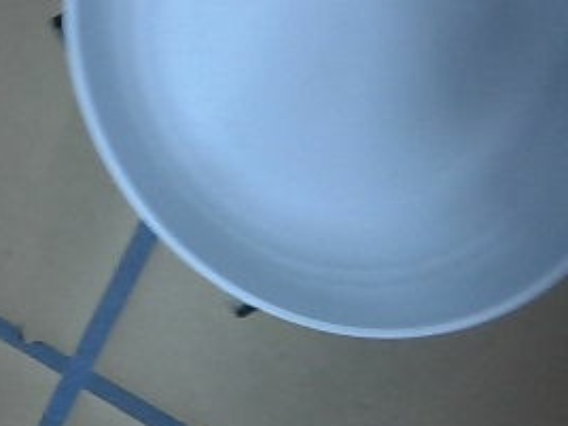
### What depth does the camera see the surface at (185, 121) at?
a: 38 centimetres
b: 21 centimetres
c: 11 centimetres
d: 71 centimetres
a: 38 centimetres

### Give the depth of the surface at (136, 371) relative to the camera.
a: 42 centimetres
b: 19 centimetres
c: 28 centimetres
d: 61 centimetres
a: 42 centimetres

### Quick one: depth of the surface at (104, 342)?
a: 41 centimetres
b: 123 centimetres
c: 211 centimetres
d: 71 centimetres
a: 41 centimetres

